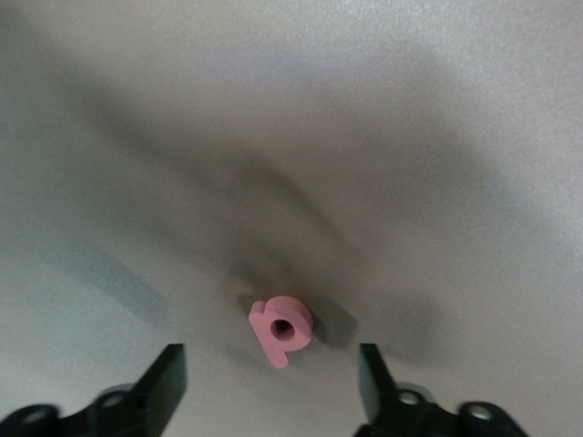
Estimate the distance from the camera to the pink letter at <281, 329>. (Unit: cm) 15.8
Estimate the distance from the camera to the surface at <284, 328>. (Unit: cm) 15.8
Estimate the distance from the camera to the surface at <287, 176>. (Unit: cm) 12.8
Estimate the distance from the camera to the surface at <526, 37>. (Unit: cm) 10.1
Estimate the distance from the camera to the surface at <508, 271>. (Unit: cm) 13.3
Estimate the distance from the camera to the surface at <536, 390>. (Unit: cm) 15.5
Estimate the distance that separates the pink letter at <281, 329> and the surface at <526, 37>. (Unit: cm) 13.7
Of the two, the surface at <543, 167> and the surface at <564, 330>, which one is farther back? surface at <564, 330>
